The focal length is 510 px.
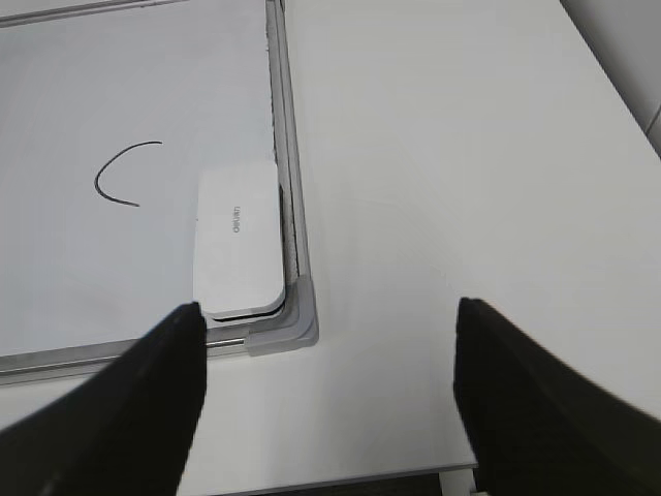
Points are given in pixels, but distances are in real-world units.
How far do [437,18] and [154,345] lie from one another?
0.52 metres

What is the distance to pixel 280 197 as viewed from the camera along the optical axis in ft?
1.29

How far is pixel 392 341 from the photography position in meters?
0.33

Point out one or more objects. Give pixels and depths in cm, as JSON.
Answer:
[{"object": "white table", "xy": [443, 186], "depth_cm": 40.6}]

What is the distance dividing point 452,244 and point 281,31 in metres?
0.31

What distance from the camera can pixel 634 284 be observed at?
0.34 meters

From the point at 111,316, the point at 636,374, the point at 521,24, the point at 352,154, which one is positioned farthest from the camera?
the point at 521,24

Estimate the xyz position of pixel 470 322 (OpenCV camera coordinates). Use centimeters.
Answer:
(2.9, 1.9, 10.5)

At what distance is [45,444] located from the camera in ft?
0.22

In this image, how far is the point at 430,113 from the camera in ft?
1.50

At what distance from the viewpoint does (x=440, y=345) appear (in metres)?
0.33

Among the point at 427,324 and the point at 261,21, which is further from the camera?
the point at 261,21

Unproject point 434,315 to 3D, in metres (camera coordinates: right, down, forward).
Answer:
(0.068, 0.058, 0.342)

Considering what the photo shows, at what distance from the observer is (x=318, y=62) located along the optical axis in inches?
20.10

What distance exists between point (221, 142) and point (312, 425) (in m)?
0.26

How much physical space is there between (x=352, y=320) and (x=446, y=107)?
224 mm

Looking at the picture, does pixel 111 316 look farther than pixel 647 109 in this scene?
No

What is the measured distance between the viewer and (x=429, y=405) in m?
0.31
